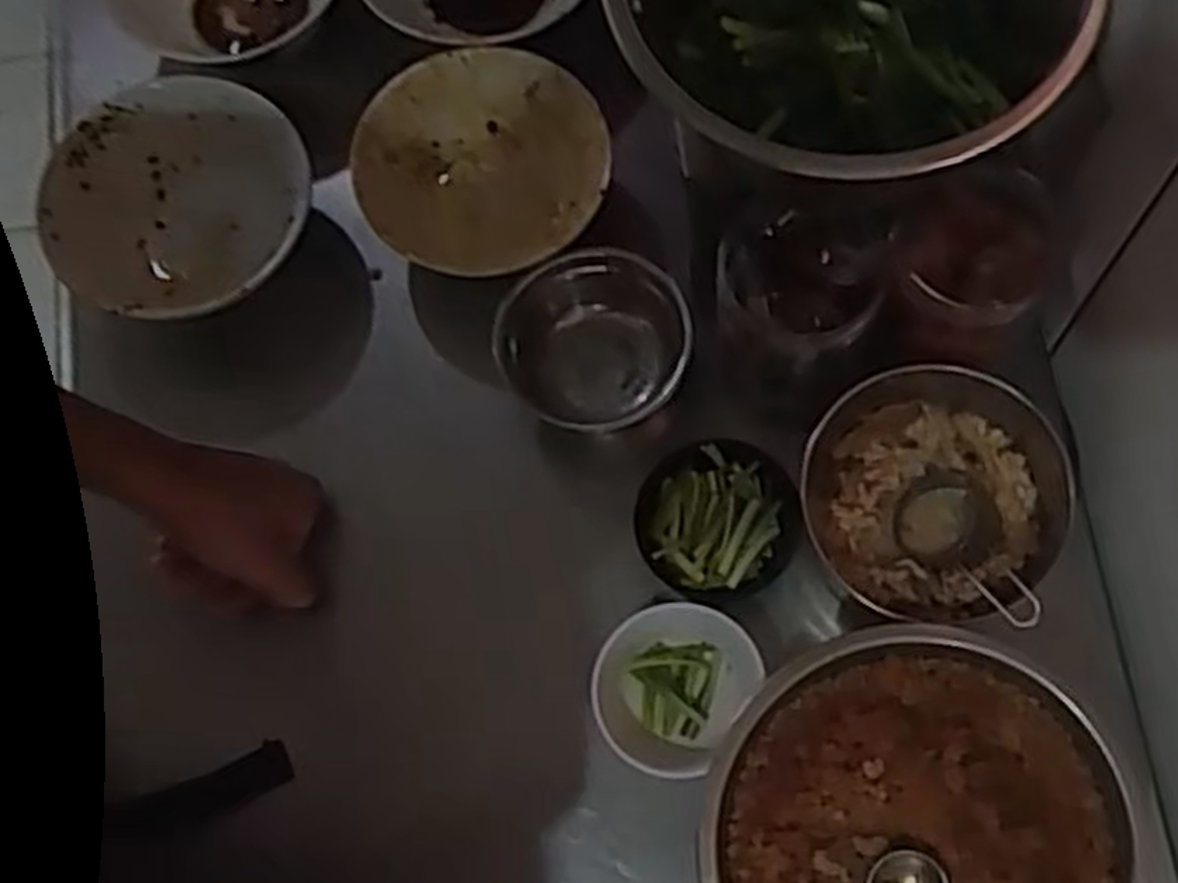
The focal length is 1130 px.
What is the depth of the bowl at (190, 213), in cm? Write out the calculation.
Edge pixels: (36, 198), (312, 198)
Physical size ≈ 17.4 cm
Size in the image = 312 - 36 = 276 px
Distance = focal length × physical size / size in the image = 1130 × 17.4 / 276 = 71.2 cm
